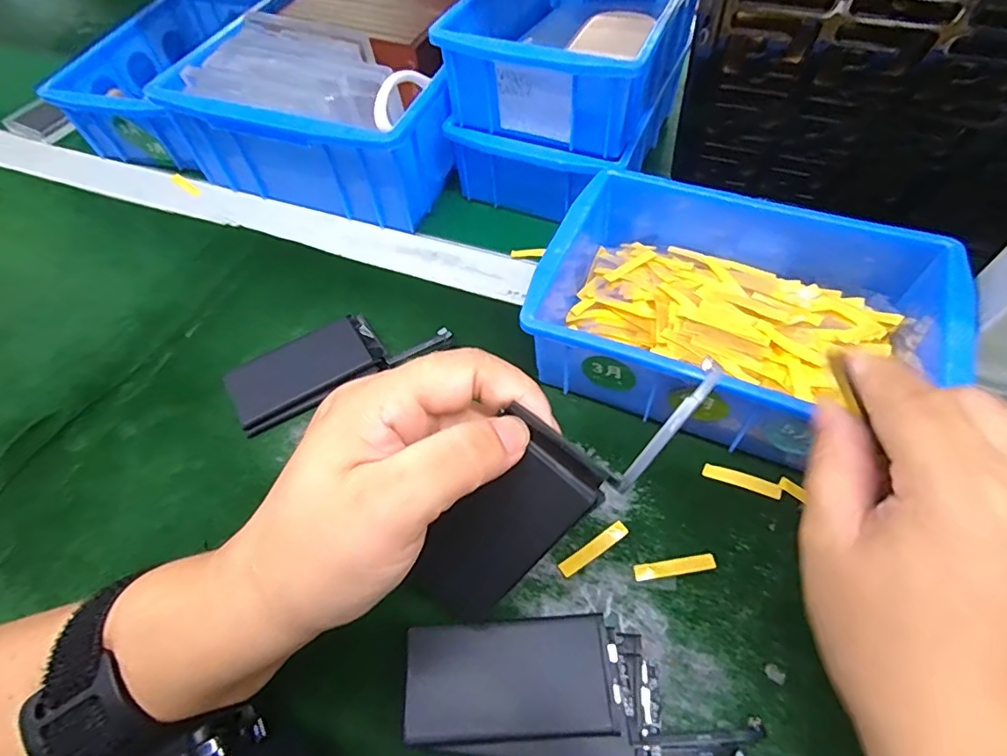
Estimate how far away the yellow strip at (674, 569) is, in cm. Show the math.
Opposite edges: (633, 574), (715, 560)
Physical span ≈ 4.0 cm
Span in the image = √((715 - 633)² + (574 - 560)²) = 83 px
Focal length ≈ 530 px
Distance = focal length · physical span / span in the image = 530 · 4.0 / 83 = 25.5 cm
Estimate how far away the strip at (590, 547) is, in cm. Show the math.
Opposite edges: (561, 573), (624, 525)
Physical span ≈ 3.9 cm
Span in the image = √((624 - 561)² + (573 - 525)²) = 79 px
Distance = focal length · physical span / span in the image = 530 · 3.9 / 79 = 26.2 cm
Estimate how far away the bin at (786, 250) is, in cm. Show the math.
Opposite edges: (529, 285), (974, 377)
Physical span ≈ 25.5 cm
Span in the image = √((974 - 529)² + (377 - 285)²) = 454 px
Distance = focal length · physical span / span in the image = 530 · 25.5 / 454 = 29.8 cm
